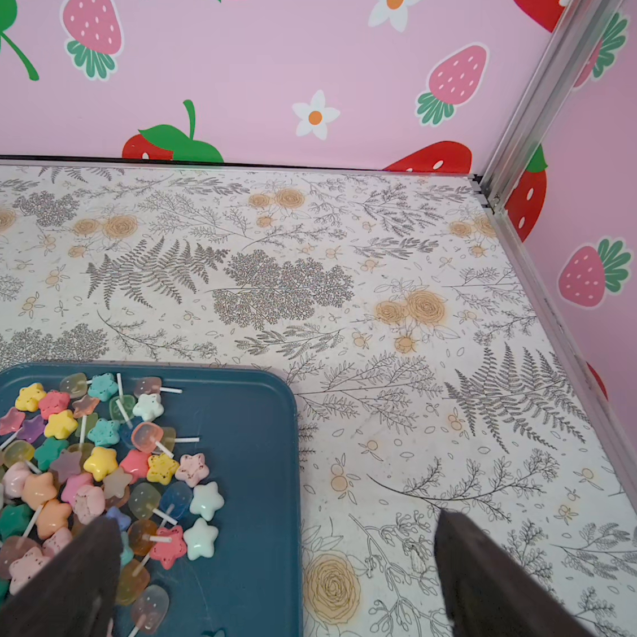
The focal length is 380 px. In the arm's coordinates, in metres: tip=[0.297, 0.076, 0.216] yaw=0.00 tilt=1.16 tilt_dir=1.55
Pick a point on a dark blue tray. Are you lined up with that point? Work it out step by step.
Dark blue tray: pixel (236, 592)
Where the gripper would land if lowered straight down: (267, 615)
Error right in the image ≈ -0.022 m
Error up in the image ≈ 0.011 m
Image right, in the arm's axes = (cos(yaw), sin(yaw)) = (cos(0.00), sin(0.00)) = (1.000, 0.000)
Image up, in the arm's axes = (-sin(yaw), cos(yaw)) = (0.000, 1.000)
Move = error right * image right + error up * image up = -0.022 * (1.000, 0.000) + 0.011 * (0.000, 1.000) = (-0.022, 0.011) m
Target = tip + move = (0.297, 0.076) + (-0.022, 0.011) = (0.275, 0.087) m
Distance to move = sqrt((-0.022)^2 + 0.011^2) = 0.025 m
Lined up (within 0.02 m)? 0.025 >= 0.02, so no
